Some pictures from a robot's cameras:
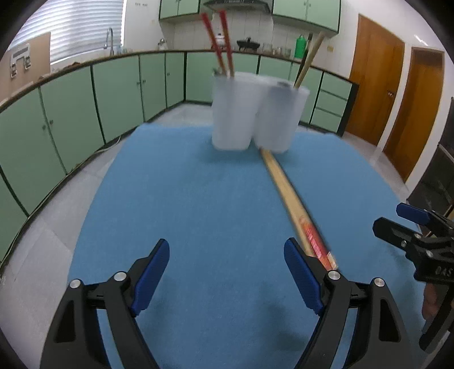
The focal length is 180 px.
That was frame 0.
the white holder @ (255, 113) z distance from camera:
24.3 centimeters
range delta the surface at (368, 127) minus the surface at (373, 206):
167.7 centimeters
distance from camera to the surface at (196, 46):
196.8 centimeters
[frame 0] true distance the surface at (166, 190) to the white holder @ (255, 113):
16.7 centimeters
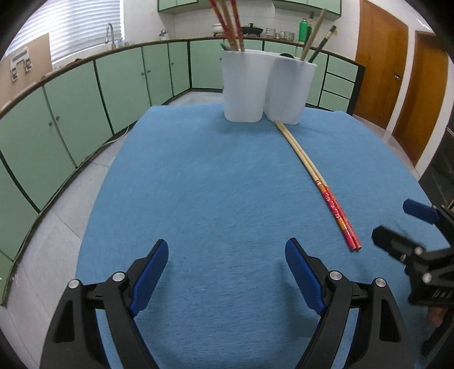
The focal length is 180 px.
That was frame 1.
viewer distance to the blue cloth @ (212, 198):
16.5 centimeters
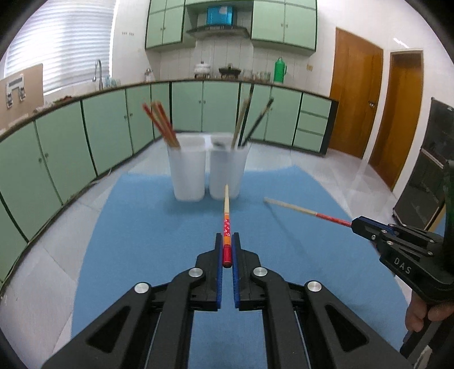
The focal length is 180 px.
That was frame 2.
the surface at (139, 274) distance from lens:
20.9 centimeters
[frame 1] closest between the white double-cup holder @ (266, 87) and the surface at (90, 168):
the white double-cup holder @ (266, 87)
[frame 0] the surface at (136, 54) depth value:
102.5 centimeters
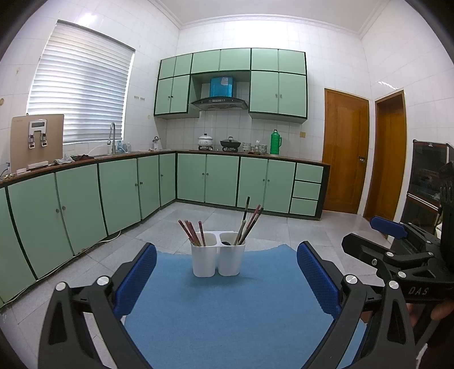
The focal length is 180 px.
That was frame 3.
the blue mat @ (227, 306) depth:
35.2 centimeters
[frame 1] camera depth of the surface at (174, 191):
17.0 centimeters
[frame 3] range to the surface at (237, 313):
33.5 centimeters
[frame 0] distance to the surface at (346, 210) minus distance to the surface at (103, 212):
3.9 centimeters
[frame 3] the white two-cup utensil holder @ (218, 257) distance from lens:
45.0 centimeters
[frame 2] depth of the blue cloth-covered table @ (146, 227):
28.6 centimeters
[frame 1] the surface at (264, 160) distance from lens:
20.8 centimeters
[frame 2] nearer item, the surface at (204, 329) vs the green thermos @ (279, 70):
the surface at (204, 329)
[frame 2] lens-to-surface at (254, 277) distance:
6.9 centimeters
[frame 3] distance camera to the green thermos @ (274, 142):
207.7 centimeters
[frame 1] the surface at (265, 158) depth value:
21.0 centimeters
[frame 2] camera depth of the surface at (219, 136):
34.5 centimeters
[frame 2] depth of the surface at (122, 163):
150.6 centimeters
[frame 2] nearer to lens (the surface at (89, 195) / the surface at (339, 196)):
the surface at (89, 195)
